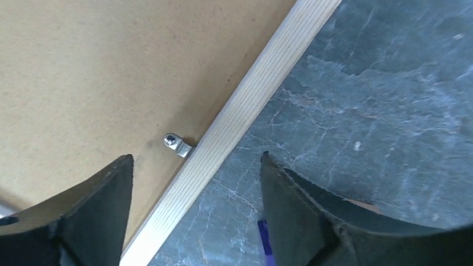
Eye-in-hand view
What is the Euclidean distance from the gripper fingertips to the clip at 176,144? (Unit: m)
0.033 m in a straight line.

